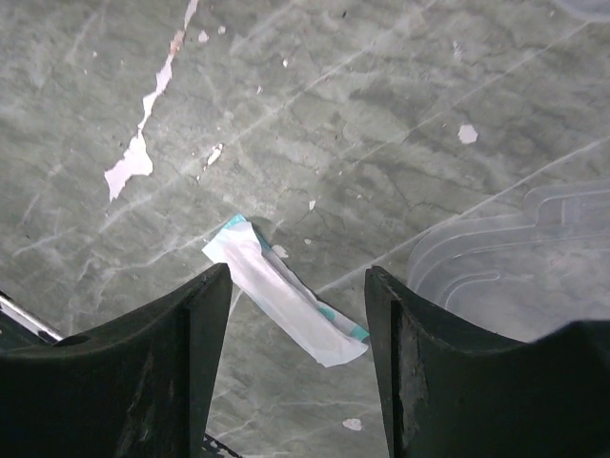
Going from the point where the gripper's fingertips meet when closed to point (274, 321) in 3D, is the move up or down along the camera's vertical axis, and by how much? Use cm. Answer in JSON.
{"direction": "down", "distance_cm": 2.9}

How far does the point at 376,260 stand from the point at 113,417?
0.124 meters

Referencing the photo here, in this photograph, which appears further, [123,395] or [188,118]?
[188,118]

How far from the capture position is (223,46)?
0.491 ft

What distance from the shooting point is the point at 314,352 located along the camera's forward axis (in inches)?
7.42

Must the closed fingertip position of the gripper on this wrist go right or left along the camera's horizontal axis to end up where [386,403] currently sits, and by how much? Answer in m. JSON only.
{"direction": "right", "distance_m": 0.025}

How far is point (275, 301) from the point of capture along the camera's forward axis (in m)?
0.176

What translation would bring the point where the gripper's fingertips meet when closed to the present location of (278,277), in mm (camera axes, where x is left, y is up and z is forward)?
(12, -6, 21)

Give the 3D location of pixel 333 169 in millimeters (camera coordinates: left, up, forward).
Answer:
(-9, 24, 158)

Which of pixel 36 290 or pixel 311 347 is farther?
pixel 36 290

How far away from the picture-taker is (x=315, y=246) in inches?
6.75

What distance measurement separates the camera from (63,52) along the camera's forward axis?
0.165 m

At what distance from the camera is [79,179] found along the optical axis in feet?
0.610

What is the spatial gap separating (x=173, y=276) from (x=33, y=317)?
10.8 centimetres

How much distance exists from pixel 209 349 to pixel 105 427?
0.056 m

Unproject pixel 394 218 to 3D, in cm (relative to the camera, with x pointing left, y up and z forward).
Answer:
(-3.5, 0.3, 16.0)

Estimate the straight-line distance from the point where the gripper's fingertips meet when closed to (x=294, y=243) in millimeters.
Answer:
26

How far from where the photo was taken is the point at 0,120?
18.4 cm

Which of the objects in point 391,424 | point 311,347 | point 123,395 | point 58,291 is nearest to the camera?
point 123,395

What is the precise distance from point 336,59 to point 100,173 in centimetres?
12.5

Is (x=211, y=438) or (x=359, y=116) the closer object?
(x=359, y=116)

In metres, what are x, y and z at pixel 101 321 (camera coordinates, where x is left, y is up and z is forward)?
(0.122, -0.055, 0.216)

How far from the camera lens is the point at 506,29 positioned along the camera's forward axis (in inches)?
5.06

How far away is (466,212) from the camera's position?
0.500 ft

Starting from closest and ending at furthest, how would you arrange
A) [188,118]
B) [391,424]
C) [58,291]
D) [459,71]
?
1. [391,424]
2. [459,71]
3. [188,118]
4. [58,291]

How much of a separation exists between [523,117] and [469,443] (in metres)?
0.119

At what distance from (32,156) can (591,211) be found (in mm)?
254
